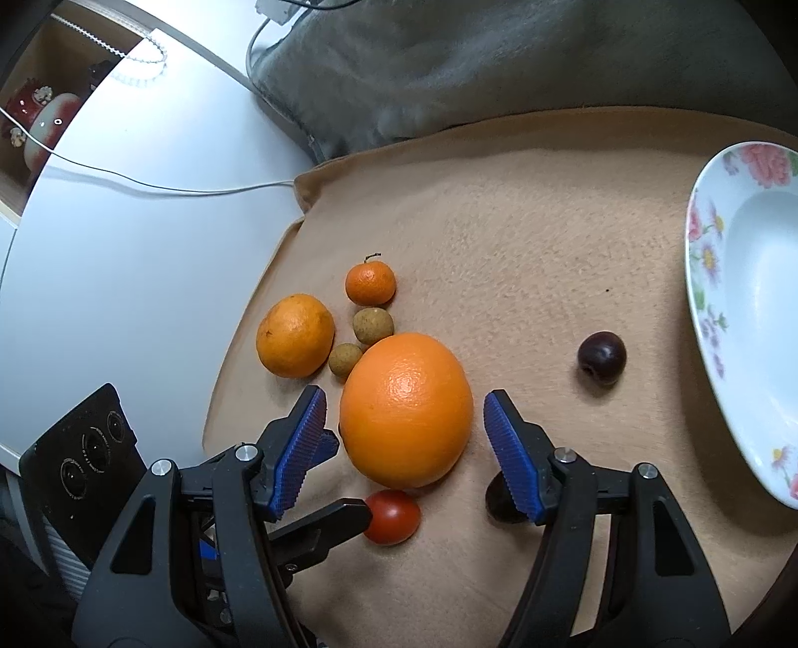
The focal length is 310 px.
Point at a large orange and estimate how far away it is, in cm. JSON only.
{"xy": [407, 410], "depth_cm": 11.8}
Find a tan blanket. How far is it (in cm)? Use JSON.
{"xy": [524, 240], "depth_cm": 17.4}
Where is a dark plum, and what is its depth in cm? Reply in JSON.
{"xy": [601, 359], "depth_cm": 10.8}
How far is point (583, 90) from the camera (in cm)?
13.5
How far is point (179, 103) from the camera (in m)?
0.238
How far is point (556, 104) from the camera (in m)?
0.161
